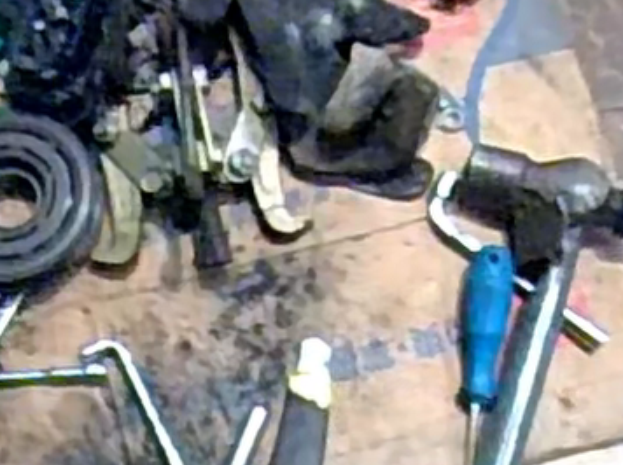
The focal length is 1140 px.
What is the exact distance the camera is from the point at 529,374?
70.0 centimetres

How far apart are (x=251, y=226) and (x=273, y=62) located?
107 mm

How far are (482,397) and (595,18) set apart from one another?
295 millimetres

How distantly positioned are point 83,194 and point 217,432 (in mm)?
173

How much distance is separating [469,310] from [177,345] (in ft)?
0.613

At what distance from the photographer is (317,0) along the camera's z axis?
78.2cm

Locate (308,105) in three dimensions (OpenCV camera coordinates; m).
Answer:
(-0.002, -0.081, 0.740)

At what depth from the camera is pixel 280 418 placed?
2.321 feet

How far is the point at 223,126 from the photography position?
0.756 m

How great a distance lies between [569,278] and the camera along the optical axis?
2.340 ft

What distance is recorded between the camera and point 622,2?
2.733ft

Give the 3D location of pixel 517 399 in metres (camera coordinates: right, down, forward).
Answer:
(0.124, 0.102, 0.697)

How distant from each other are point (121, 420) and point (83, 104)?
20.3 centimetres

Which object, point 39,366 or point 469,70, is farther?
point 469,70

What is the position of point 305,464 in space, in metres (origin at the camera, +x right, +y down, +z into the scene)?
(-0.004, 0.143, 0.697)

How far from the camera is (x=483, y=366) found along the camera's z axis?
0.711 metres

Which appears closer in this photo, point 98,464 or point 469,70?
point 98,464

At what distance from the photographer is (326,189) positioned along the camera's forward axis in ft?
2.502

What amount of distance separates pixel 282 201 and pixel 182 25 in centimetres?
12.8

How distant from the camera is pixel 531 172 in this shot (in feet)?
2.441
